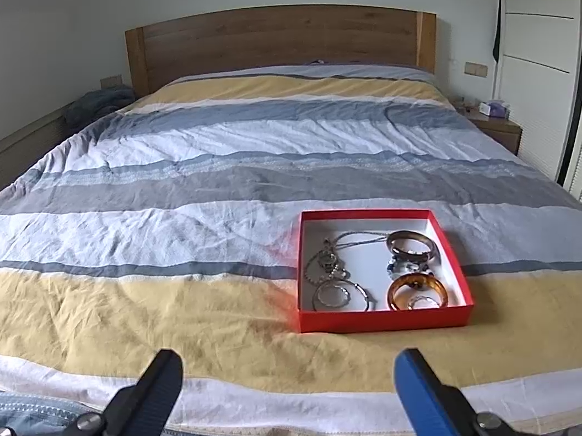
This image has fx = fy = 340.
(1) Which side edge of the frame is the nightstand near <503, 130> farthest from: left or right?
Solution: left
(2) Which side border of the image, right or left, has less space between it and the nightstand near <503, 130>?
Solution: right
